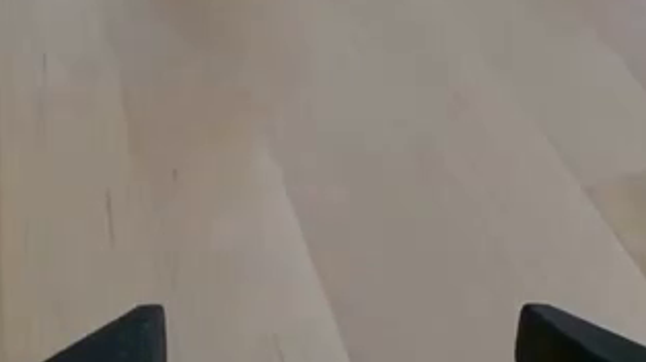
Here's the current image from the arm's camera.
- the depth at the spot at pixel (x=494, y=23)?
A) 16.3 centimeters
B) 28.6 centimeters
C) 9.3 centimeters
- B
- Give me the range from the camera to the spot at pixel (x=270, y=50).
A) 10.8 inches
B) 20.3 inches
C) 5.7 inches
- A
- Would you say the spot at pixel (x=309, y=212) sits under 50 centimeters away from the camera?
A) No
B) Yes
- B
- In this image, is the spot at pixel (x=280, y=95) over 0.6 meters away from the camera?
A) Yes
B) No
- B
